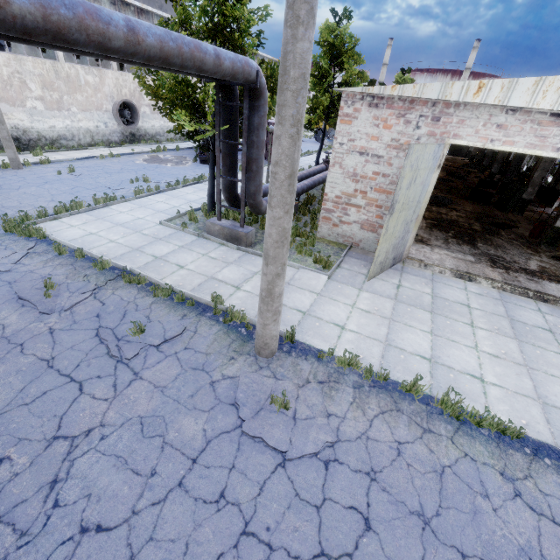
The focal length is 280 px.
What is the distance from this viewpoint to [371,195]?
9.93 meters

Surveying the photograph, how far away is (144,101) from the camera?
25.4m

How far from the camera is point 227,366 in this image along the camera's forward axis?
549 cm

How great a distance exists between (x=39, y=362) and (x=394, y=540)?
6284 millimetres

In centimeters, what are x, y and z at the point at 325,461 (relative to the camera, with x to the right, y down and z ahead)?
(69, 271, 418)

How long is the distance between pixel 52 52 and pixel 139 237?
46.8m

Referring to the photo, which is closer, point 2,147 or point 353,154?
point 353,154

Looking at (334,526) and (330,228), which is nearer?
(334,526)

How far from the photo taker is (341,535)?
11.4ft

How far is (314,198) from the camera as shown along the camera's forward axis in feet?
51.3

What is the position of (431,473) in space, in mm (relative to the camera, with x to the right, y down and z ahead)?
(2268, 2896, 4184)

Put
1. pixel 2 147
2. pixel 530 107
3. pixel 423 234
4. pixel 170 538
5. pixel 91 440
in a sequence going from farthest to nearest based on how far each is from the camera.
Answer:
pixel 2 147, pixel 423 234, pixel 530 107, pixel 91 440, pixel 170 538

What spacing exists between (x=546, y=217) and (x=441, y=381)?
1915cm

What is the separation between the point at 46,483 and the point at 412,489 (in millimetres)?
4920

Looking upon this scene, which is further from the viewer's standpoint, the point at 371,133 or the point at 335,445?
the point at 371,133

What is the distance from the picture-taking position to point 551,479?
14.1 ft

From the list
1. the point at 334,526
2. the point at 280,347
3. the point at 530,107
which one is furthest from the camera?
the point at 530,107

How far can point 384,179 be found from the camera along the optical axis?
31.2 feet

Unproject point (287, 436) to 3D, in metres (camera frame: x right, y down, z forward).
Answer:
(0.12, 2.46, 4.42)

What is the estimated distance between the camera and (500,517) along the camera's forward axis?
150 inches

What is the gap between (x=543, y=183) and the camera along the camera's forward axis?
75.6ft

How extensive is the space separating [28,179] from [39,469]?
51.8 ft

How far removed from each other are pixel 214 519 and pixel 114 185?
52.0 feet
